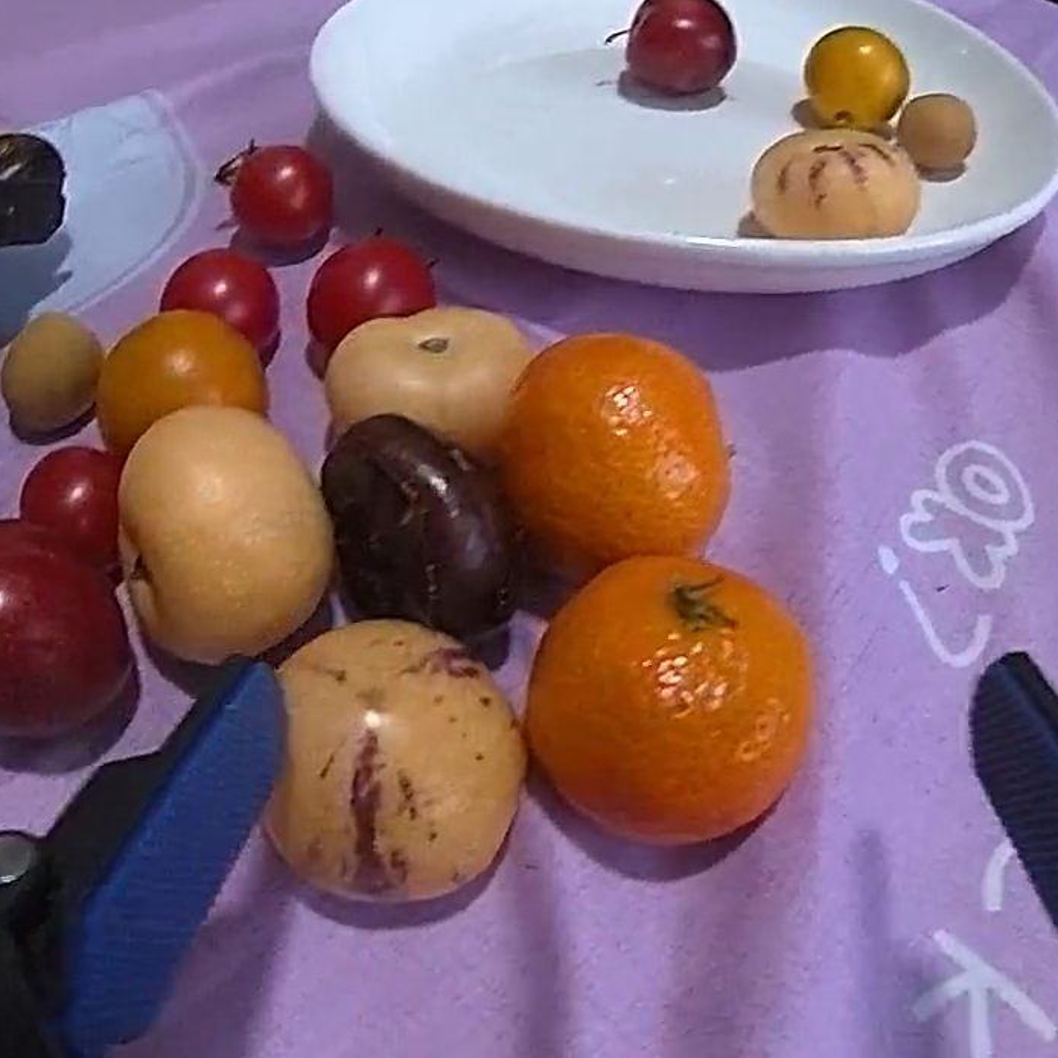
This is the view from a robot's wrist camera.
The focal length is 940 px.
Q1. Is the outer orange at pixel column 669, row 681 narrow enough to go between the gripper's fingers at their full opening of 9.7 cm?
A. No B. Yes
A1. B.

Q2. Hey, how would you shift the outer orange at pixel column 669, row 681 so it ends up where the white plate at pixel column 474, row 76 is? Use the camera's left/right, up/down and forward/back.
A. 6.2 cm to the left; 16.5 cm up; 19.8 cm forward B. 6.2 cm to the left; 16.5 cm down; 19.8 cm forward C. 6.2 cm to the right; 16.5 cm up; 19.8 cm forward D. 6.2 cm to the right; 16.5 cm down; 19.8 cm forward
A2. A.

